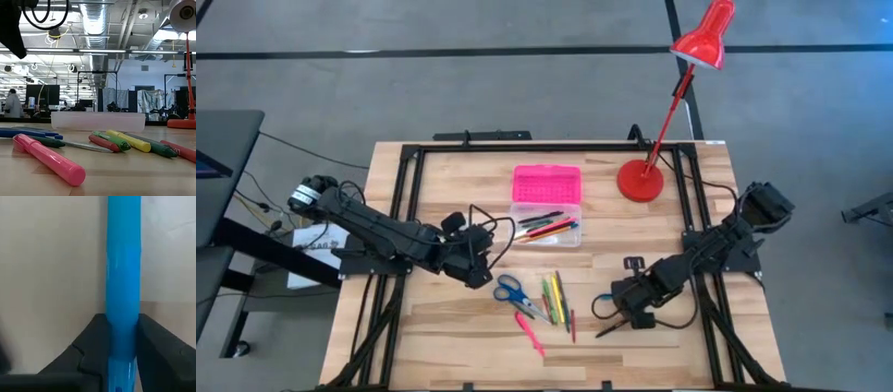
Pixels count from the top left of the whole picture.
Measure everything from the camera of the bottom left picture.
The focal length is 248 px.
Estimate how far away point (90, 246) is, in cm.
9.8
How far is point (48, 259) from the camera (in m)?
0.098
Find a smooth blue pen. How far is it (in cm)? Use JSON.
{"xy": [123, 241], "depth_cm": 8.6}
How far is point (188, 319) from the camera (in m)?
0.107
